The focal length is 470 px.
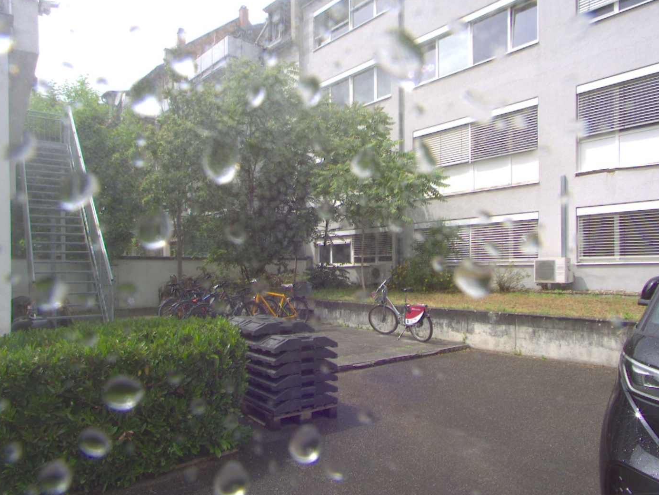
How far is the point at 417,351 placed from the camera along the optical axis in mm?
8056

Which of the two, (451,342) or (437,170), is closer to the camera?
(451,342)

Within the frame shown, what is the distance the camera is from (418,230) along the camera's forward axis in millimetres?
16446

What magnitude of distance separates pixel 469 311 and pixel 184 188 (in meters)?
8.16

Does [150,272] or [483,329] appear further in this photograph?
[150,272]

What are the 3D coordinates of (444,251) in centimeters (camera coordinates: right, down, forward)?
(314, 10, 1304)

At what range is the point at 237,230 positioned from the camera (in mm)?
15925

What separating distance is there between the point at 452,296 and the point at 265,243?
6047mm

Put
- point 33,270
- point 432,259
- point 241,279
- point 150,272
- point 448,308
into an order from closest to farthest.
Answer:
1. point 33,270
2. point 448,308
3. point 432,259
4. point 150,272
5. point 241,279

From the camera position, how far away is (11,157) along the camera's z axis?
4.48 meters

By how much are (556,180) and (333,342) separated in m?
8.17

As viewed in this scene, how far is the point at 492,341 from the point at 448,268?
712 cm

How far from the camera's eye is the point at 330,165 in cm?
1323

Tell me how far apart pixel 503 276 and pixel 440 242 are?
187 centimetres

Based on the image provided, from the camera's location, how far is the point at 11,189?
4.49 metres

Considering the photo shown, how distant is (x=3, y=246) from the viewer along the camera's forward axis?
443 cm

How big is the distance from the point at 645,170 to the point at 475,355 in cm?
703

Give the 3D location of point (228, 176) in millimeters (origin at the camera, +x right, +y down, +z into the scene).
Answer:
(-2697, -1823, 12430)

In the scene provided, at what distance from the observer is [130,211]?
15445 millimetres

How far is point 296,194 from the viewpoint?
13.6 m

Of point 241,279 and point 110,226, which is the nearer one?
point 110,226

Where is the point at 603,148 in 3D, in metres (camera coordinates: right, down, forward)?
(6.99, -2.43, 12.41)

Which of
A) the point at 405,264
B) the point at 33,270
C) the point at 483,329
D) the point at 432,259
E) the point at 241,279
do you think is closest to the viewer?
the point at 33,270
